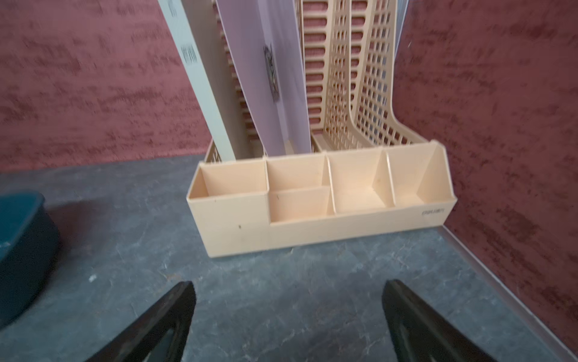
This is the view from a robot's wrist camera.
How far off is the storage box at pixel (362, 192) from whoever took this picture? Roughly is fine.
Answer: 31 cm
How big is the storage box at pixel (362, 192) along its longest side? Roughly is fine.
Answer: 33 cm
